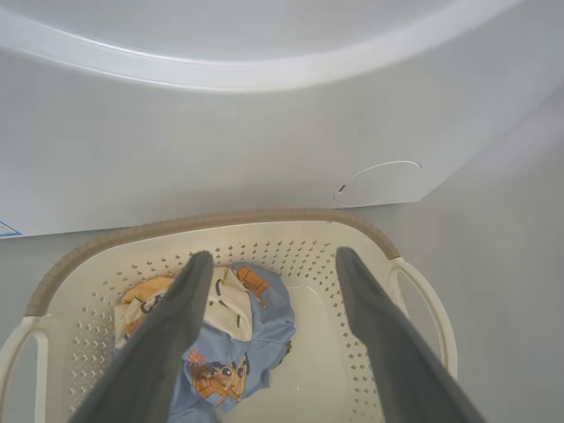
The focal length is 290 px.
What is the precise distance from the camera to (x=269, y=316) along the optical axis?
10.93 inches

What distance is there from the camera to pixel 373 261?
10.74 inches

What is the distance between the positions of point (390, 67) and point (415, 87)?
1.44 inches

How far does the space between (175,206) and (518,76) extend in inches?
13.64

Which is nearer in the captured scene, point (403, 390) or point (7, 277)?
point (403, 390)

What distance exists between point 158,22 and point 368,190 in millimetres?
293

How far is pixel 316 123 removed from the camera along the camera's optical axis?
0.24 meters

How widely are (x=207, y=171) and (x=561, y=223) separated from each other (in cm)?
65.9

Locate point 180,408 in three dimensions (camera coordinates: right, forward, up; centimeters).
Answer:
(-8.8, 23.7, -17.2)

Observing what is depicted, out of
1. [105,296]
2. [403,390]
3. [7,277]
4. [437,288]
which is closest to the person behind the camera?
[403,390]

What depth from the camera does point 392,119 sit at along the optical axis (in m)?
0.26

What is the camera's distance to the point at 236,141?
0.796 feet

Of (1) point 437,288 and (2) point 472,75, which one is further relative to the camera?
(1) point 437,288

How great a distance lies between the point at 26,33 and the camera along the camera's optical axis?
0.483 feet

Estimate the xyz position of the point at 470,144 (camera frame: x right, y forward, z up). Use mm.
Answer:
(213, 321, 76)

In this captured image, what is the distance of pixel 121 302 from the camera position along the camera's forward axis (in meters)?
0.27

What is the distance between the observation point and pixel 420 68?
21.1cm

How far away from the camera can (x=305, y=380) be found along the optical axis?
32.2cm

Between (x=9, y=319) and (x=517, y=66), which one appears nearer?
(x=517, y=66)

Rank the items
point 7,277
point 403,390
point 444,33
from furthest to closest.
point 7,277, point 444,33, point 403,390

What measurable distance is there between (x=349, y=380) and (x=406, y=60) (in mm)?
322

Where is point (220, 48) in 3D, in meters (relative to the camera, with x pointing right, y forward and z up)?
(-0.040, 0.187, 0.105)

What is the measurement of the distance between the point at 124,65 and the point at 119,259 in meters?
0.15
